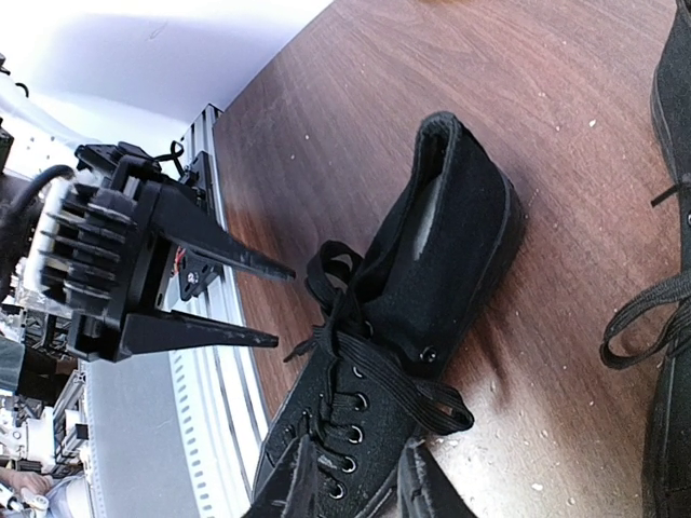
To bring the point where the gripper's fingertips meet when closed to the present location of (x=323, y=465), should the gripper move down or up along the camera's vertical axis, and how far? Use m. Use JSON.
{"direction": "down", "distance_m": 0.048}

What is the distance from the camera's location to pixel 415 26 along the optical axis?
28.2 centimetres

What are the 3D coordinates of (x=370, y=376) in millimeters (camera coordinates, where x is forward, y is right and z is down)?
(143, 8, 48)

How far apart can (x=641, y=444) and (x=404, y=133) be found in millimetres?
241

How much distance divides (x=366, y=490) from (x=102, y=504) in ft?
1.89

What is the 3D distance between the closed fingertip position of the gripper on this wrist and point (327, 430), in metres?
0.08

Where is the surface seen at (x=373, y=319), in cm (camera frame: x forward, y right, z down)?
(15.4, 0.9, 2.7)

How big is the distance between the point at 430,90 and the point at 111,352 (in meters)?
0.27

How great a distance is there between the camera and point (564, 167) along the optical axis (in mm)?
175

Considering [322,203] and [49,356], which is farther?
[49,356]

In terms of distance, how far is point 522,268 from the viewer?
17.6cm

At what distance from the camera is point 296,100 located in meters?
0.35

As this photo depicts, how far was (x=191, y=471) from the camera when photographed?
285mm

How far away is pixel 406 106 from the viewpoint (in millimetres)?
259

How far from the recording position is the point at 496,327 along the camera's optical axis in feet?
0.58

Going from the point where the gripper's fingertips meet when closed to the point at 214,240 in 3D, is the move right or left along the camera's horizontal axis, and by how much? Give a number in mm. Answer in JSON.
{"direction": "left", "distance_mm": 67}

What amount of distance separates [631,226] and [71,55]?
2.119 feet

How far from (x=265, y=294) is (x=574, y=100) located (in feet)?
0.87

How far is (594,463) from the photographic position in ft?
0.41

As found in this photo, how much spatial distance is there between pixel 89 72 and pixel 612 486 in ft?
2.27

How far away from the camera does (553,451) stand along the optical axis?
0.14 meters

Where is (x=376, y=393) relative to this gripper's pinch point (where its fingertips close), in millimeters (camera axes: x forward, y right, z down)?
(61, 9, 5)

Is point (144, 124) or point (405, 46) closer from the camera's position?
point (405, 46)

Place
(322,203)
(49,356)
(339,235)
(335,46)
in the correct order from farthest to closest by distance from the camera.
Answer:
(49,356), (335,46), (322,203), (339,235)

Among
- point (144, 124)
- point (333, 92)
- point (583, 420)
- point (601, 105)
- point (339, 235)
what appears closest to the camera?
point (583, 420)

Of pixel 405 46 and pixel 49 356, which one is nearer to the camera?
pixel 405 46

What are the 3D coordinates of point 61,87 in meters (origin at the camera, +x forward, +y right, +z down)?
(0.399, -0.447, -0.260)
